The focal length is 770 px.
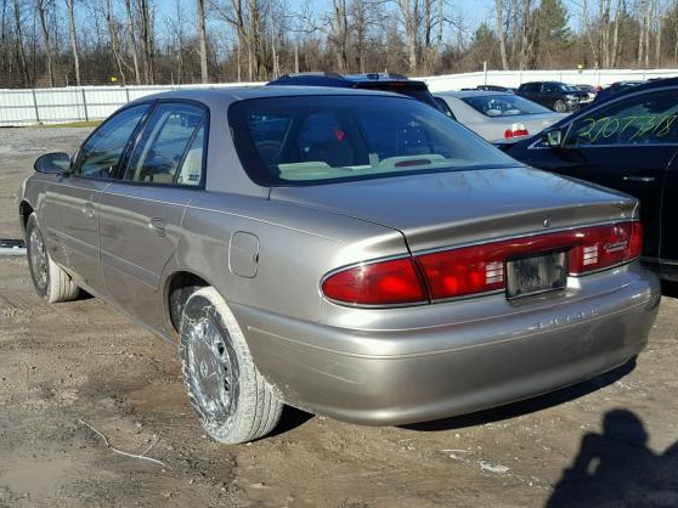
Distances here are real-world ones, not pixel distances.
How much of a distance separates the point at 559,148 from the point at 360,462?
3.50 meters

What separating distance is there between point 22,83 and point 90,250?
197 ft

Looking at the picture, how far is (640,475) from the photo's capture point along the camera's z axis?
10.1ft

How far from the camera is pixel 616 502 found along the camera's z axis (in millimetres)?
2872

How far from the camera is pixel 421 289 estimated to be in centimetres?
267

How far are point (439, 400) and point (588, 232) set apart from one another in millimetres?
946

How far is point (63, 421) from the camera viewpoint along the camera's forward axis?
377 cm

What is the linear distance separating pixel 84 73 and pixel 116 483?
2469 inches

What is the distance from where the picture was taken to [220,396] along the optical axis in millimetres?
3394

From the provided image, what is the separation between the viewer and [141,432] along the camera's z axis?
11.9 feet

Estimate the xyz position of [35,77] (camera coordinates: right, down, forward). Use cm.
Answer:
(-2333, -1361, 6014)

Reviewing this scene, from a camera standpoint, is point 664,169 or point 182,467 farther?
point 664,169

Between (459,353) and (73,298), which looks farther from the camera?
(73,298)

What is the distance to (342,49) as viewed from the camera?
191ft

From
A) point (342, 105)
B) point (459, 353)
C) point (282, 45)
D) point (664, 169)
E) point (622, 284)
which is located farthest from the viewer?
point (282, 45)

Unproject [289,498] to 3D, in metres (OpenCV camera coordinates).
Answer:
(-0.19, 0.96, 3.02)

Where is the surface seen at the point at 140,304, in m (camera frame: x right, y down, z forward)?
(-1.03, 0.26, 4.01)

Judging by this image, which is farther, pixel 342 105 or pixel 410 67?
pixel 410 67

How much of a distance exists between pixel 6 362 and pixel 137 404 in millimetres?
1124

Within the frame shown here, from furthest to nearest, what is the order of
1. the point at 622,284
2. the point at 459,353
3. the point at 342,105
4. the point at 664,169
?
the point at 664,169, the point at 342,105, the point at 622,284, the point at 459,353

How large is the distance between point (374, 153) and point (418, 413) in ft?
4.50

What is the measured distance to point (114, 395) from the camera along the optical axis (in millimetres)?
4092

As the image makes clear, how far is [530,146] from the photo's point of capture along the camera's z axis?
20.3 ft
